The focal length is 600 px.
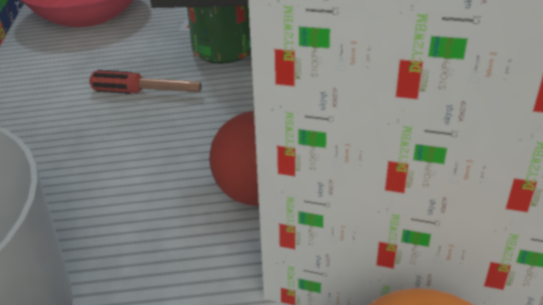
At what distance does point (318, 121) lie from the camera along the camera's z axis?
10.76 inches

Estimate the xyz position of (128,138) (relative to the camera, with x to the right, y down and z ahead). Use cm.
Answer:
(-11.9, -1.2, 49.5)

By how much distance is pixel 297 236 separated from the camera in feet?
1.05

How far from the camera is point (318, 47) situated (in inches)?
9.89

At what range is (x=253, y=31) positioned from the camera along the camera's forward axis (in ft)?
0.83

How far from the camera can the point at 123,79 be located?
53.9 cm

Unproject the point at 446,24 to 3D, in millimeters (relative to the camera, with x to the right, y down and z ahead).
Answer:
(64, -47, 232)

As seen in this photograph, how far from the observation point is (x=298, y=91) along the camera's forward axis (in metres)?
0.27

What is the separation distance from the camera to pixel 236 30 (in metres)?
0.57

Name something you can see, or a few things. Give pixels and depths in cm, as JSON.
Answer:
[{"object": "screwdriver", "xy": [136, 83], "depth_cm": 53.9}]

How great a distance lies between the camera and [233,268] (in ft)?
1.25
